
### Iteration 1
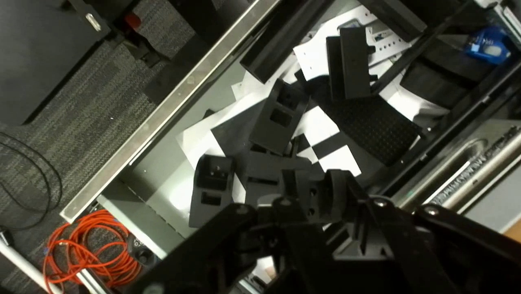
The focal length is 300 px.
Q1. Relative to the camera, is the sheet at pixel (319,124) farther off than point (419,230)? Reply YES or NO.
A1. YES.

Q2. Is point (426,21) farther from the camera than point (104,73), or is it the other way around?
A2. Point (104,73).


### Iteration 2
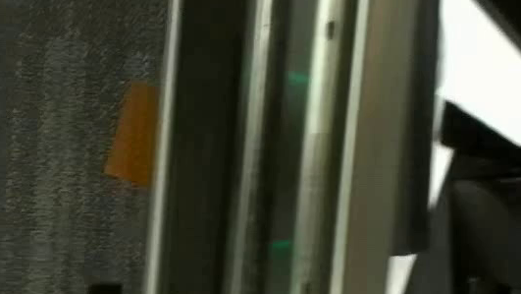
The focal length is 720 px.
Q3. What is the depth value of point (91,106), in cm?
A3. About 90.9 cm.

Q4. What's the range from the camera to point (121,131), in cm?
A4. About 92.7 cm.

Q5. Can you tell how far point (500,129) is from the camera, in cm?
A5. About 28.0 cm.

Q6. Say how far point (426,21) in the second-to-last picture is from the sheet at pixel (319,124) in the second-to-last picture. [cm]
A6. About 16.5 cm.


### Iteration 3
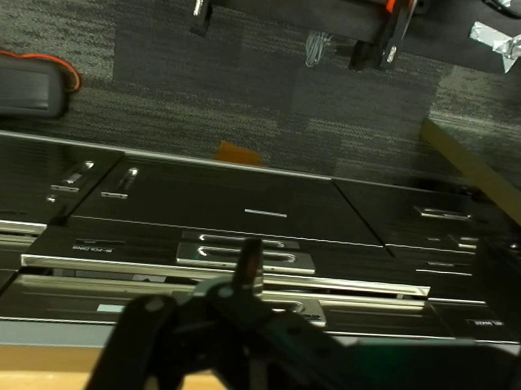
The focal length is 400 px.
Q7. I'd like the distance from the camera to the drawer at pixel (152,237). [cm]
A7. About 65.1 cm.

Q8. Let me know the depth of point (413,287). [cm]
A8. About 61.7 cm.

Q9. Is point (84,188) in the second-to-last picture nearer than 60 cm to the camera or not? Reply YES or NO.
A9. NO.

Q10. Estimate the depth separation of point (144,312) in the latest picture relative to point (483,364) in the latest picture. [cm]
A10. About 2.1 cm.

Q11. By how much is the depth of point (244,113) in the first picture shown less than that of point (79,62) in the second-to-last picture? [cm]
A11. 51.6 cm.

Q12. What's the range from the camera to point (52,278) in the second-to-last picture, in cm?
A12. About 90.4 cm.

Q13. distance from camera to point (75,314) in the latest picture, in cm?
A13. About 46.8 cm.

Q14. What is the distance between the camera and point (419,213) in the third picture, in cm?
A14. About 96.5 cm.

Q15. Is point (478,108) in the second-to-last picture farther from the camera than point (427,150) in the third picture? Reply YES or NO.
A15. NO.

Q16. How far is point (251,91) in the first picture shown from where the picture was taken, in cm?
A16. About 38.2 cm.

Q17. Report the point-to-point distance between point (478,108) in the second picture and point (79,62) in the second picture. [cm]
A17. About 70.1 cm.

